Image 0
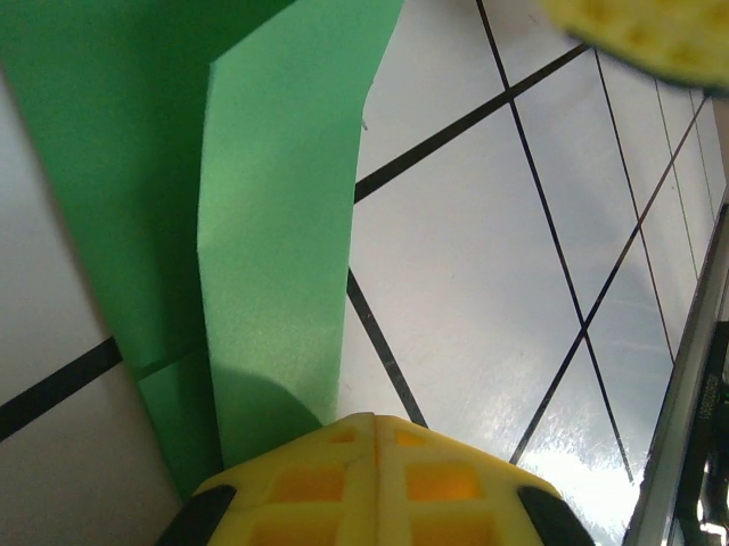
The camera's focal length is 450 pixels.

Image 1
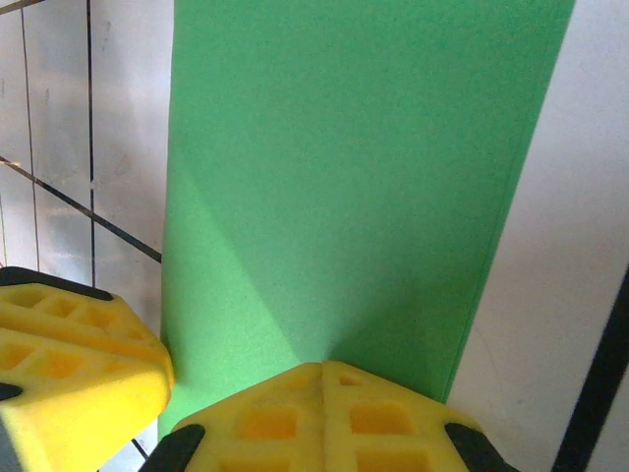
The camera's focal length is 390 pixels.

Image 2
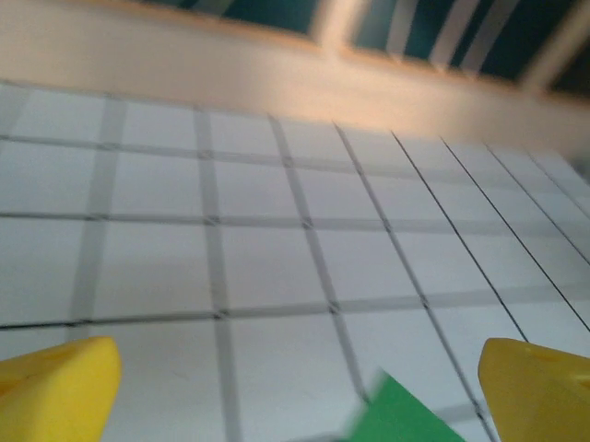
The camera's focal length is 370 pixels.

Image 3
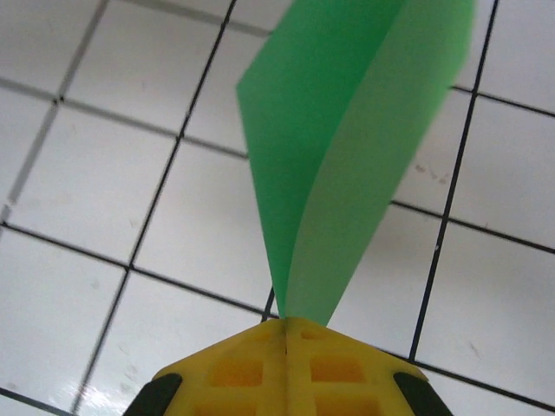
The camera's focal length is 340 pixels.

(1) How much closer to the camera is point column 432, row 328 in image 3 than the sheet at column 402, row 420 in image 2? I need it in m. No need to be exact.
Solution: 0.05 m
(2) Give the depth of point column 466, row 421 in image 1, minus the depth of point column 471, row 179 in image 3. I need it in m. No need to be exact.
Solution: -0.18 m
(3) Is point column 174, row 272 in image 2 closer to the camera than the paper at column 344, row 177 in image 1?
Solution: no
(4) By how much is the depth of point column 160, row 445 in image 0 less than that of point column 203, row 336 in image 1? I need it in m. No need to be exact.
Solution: 0.06 m
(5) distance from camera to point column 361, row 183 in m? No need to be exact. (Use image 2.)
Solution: 0.46 m
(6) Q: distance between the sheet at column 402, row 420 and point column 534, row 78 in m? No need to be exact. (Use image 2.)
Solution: 0.56 m
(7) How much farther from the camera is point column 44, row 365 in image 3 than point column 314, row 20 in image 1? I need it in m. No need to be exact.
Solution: 0.14 m
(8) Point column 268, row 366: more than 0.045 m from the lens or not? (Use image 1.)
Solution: yes
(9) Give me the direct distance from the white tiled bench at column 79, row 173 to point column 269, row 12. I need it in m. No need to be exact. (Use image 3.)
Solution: 0.19 m
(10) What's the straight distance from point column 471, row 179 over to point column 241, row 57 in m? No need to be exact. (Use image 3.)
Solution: 0.19 m
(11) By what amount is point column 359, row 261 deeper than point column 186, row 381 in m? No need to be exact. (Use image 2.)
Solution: 0.12 m
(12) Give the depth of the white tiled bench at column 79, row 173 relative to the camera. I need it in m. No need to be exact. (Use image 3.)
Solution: 0.25 m
